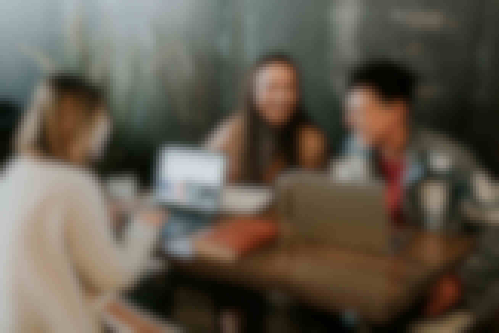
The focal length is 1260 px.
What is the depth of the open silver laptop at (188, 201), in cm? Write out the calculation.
Edge pixels: (192, 146), (180, 257)
Actual size ≈ 37.8 cm
Size in the image = √((192 − 180)² + (257 − 146)²) = 112 px
Depth = focal length × actual size / size in the image = 1260 × 37.8 / 112 = 425.2 cm
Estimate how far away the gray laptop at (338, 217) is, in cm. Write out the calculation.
Edge pixels: (271, 205), (387, 216)
Actual size ≈ 38.0 cm
Size in the image = √((387 − 271)² + (216 − 205)²) = 117 px
Depth = focal length × actual size / size in the image = 1260 × 38.0 / 117 = 409.2 cm
